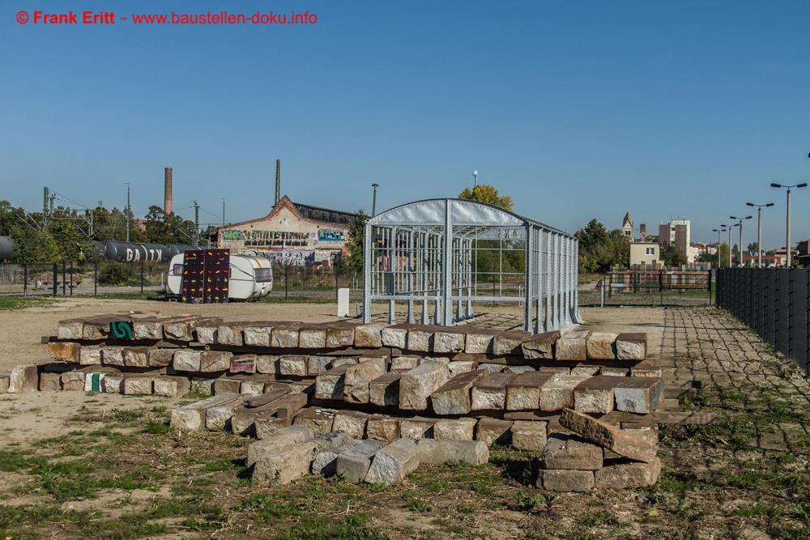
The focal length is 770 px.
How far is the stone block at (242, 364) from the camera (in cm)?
1069.5
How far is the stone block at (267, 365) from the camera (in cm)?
1057.0
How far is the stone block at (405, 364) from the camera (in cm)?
985.9
